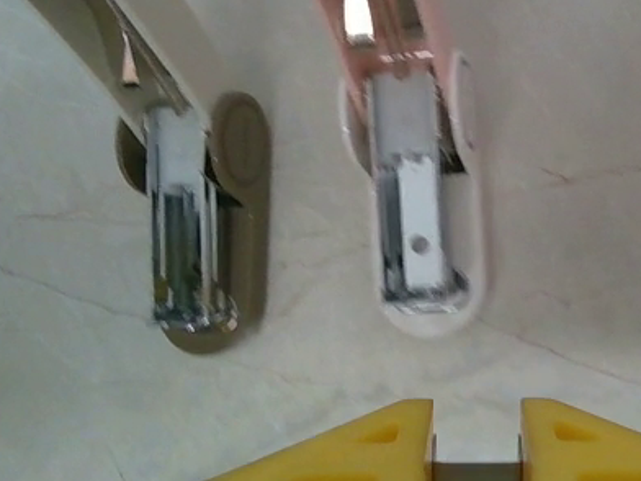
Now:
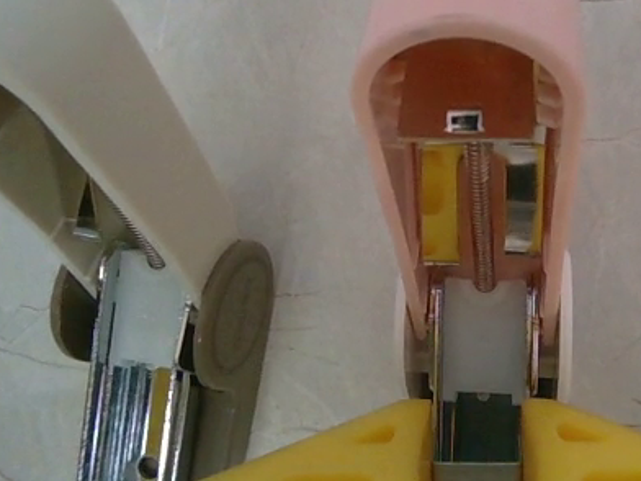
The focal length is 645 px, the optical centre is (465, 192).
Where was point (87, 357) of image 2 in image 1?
[144, 189]
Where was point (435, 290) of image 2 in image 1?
[366, 82]
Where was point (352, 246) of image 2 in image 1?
[321, 97]
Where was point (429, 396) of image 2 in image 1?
[375, 166]
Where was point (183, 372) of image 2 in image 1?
[209, 183]
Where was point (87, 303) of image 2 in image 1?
[139, 148]
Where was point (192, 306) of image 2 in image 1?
[207, 132]
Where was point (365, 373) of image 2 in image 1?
[343, 186]
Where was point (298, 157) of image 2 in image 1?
[274, 42]
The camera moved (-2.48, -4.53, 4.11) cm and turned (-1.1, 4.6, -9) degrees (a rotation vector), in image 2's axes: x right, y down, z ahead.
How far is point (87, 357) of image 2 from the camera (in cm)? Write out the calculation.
In image 1: (144, 189)
Lens distortion: small
Without the rotation = (144, 189) rotated by (1.1, -4.6, 9) degrees = (82, 120)
Shift in y = 120 − 357 = -237 px
Pixels from centre = 120 − 192 = -72 px
Depth = (focal length × move down − pixels from centre × move ahead) ÷ shift = (645 × (-4.53) − (-72) × 4.11) ÷ (-237) = (-2921.85 − (-295.92)) ÷ (-237) = -2625.93 ÷ (-237) = 11.1 cm
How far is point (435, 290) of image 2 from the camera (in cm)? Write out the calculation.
In image 1: (366, 82)
Lens distortion: small
Without the rotation = (366, 82) rotated by (1.1, -4.6, 9) degrees = (332, 49)
Shift in y = 49 − 290 = -241 px
Pixels from centre = 49 − 192 = -143 px
Depth = (focal length × move down − pixels from centre × move ahead) ÷ shift = (645 × (-4.53) − (-143) × 4.11) ÷ (-241) = (-2921.85 − (-587.73)) ÷ (-241) = -2334.12 ÷ (-241) = 9.7 cm
